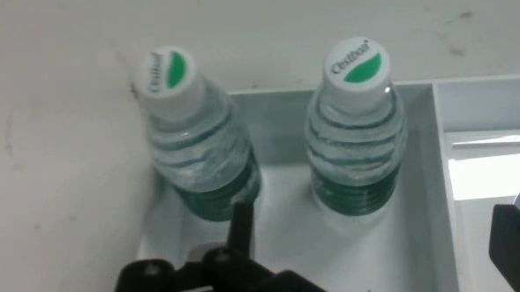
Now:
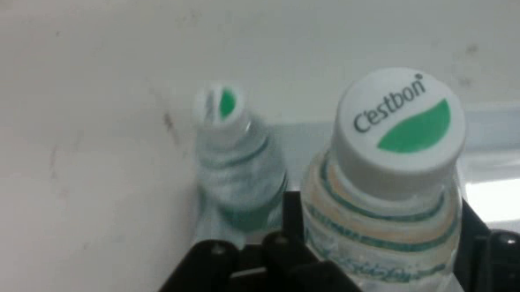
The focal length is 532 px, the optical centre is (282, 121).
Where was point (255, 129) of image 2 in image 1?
[213, 102]
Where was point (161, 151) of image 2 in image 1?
[124, 123]
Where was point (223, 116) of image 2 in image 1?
[171, 86]
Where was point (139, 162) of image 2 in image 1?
[101, 135]
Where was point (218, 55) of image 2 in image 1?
[190, 18]
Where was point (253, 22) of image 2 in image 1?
out of view
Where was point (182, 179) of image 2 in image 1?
[146, 154]
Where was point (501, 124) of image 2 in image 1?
[495, 100]
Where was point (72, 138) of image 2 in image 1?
[29, 107]
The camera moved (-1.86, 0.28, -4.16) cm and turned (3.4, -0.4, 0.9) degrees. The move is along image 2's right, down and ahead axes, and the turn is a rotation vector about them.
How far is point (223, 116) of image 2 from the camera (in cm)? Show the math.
Match in image 1: (171, 86)
Lens distortion: small
Corrected for the turn = (171, 86) rotated by (-3.4, 0.4, -0.9) degrees = (175, 119)
Parallax in x = 175 - 223 = -48 px
Pixels from centre = 175 - 282 = -107 px
Depth = (focal length * move right - pixels from centre * move ahead) / parallax = (532 * (-1.86) - (-107) * (-4.16)) / (-48) = (-989.52 - 445.12) / (-48) = -1434.64 / (-48) = 29.9 cm
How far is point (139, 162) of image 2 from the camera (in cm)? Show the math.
Match in image 1: (101, 135)
Lens distortion: small
Corrected for the turn = (101, 135) rotated by (-3.4, 0.4, -0.9) degrees = (105, 169)
Parallax in x = 105 - 139 = -34 px
Pixels from centre = 105 - 282 = -177 px
Depth = (focal length * move right - pixels from centre * move ahead) / parallax = (532 * (-1.86) - (-177) * (-4.16)) / (-34) = (-989.52 - 736.32) / (-34) = -1725.84 / (-34) = 50.8 cm
